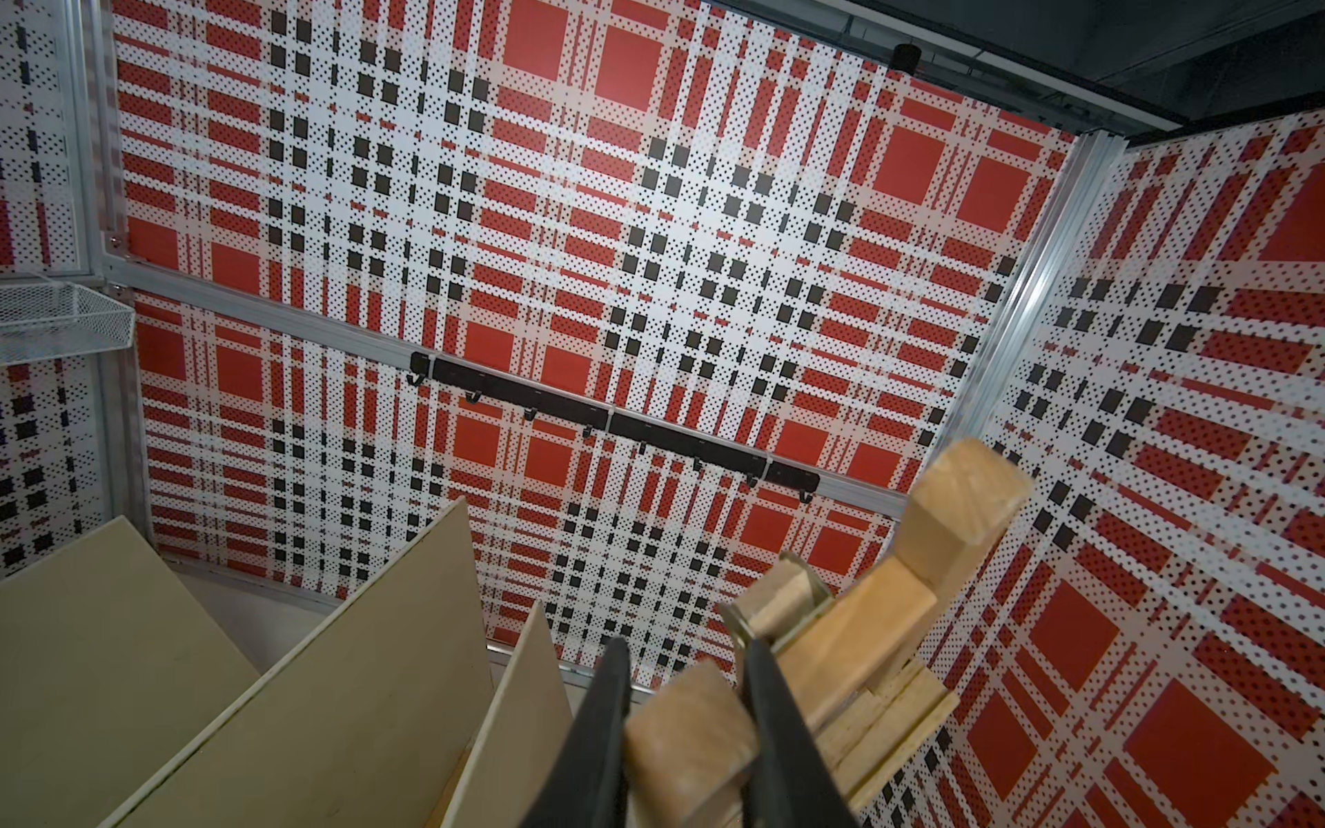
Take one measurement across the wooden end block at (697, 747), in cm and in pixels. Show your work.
Actual size ~ 1.9 cm
Endpoints: (632, 793), (747, 713)
Size in pixels = sqrt((747 - 632)**2 + (793 - 713)**2) = 140 px
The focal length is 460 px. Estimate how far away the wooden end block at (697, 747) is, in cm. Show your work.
Depth = focal length * actual size / size in pixels = 460 * 1.9 / 140 = 6.2 cm
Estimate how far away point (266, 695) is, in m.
0.33
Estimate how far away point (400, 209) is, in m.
0.62
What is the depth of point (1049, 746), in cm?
44.2
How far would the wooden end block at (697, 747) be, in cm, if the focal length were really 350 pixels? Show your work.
Depth = focal length * actual size / size in pixels = 350 * 1.9 / 140 = 4.8 cm
